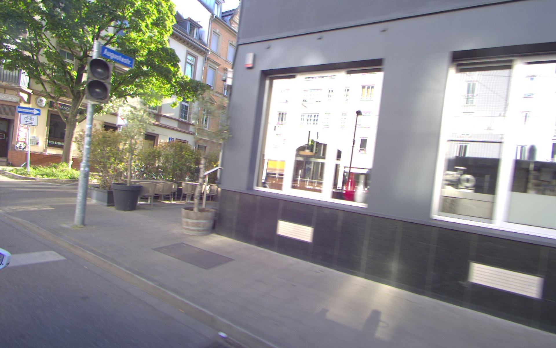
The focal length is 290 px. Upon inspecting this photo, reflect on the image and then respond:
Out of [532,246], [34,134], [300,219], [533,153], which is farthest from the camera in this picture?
[34,134]

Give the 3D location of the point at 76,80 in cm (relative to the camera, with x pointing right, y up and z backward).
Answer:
(-1047, 501, -1470)

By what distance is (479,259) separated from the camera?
373 cm

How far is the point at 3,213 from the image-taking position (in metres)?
6.33

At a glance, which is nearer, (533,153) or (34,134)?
(533,153)

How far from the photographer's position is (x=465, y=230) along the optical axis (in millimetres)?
3779

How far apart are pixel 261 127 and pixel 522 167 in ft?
22.3

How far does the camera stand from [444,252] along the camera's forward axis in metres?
3.97

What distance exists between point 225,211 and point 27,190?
836 cm

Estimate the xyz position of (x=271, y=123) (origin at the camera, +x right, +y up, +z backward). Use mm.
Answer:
(-178, 1251, -6448)

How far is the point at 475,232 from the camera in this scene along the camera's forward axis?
373 cm

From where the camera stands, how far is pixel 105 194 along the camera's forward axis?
8.18 m

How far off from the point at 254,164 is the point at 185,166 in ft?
23.6

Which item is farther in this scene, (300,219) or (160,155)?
(160,155)

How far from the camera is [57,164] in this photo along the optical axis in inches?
575

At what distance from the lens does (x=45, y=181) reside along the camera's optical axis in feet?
40.5

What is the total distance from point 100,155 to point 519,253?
9502mm

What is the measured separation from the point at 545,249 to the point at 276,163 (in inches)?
184

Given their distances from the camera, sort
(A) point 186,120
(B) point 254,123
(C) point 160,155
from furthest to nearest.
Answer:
(A) point 186,120, (C) point 160,155, (B) point 254,123

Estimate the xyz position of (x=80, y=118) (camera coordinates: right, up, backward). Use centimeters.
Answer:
(-1289, 395, -1849)

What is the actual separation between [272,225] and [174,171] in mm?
7311

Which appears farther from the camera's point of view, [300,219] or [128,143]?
[128,143]

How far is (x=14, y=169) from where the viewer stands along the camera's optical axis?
43.8 feet
